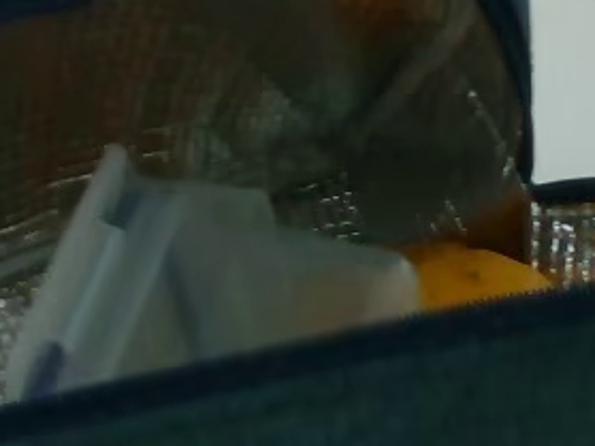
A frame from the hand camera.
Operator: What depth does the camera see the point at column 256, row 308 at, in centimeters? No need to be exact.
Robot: 26 cm
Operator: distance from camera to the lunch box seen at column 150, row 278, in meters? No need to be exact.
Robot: 0.25 m
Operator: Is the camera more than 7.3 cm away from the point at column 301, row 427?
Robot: yes
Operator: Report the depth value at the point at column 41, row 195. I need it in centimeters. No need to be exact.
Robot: 36 cm
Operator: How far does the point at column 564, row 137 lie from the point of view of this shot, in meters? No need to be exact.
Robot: 0.59 m
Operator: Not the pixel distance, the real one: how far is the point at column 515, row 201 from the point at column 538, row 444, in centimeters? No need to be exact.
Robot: 14 cm
